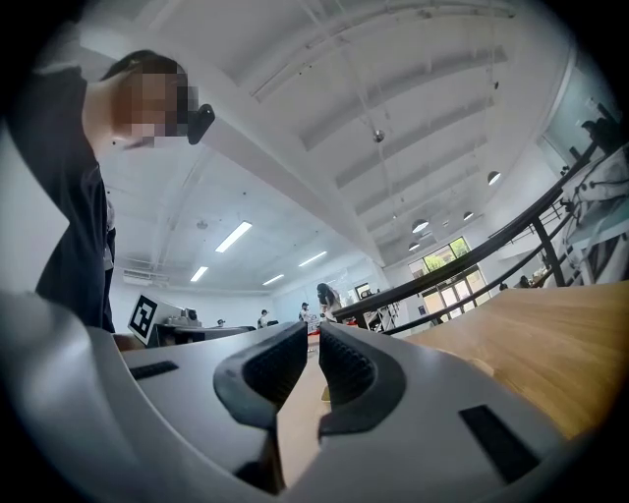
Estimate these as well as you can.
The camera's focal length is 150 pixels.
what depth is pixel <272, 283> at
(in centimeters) 683.1
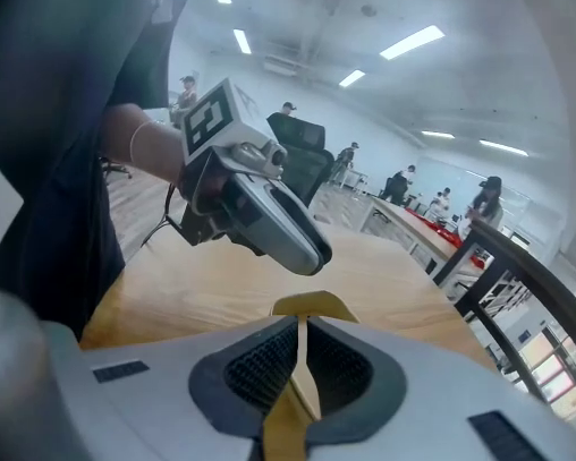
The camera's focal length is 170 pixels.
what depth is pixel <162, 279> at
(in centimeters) 23.7
